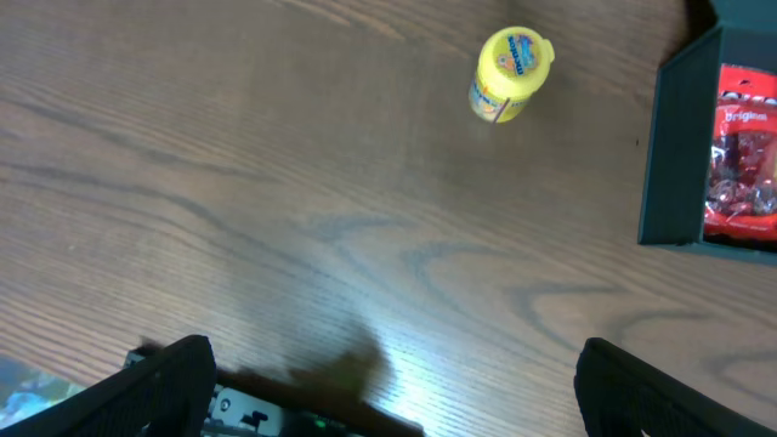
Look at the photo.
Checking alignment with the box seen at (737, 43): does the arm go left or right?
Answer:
right
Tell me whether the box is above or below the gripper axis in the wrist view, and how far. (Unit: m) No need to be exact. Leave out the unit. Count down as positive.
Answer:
-0.06
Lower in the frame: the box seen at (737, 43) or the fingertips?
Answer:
the fingertips
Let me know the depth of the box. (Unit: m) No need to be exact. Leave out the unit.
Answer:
0.33
